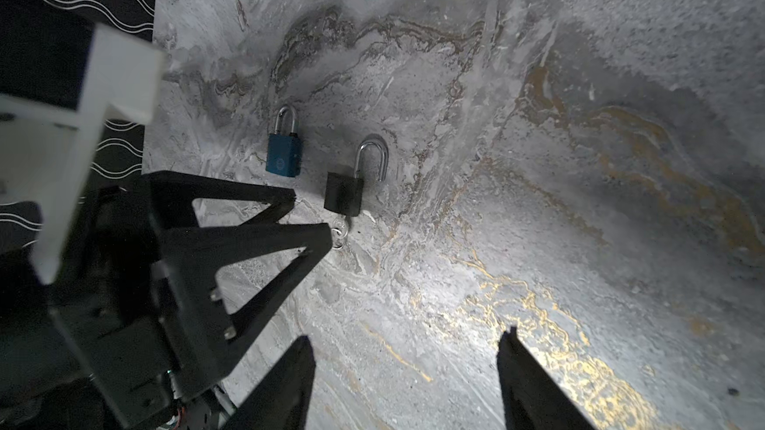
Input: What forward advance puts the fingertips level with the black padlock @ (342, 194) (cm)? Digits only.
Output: 13.9
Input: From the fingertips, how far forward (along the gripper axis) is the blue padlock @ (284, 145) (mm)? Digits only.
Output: 192
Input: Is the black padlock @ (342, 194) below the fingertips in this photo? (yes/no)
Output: No
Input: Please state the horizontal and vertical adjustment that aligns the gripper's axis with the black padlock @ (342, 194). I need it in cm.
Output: left 4.6, then down 2.1
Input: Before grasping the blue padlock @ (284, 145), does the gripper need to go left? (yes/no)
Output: Yes
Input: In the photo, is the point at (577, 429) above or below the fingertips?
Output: Below
